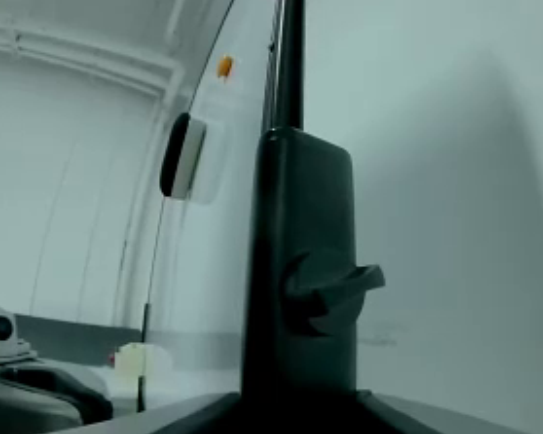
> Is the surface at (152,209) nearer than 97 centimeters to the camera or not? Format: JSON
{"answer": false}
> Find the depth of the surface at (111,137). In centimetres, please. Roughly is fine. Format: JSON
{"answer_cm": 189}
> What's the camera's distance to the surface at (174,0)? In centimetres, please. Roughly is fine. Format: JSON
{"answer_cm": 204}
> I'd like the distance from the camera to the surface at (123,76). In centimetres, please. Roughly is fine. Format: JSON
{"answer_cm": 189}
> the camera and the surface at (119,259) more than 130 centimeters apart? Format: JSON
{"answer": true}
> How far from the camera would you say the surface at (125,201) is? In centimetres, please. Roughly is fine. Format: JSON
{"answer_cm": 183}
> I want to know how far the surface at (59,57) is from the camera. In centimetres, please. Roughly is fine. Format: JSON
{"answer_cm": 169}
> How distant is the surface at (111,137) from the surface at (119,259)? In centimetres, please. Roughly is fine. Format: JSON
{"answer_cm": 83}
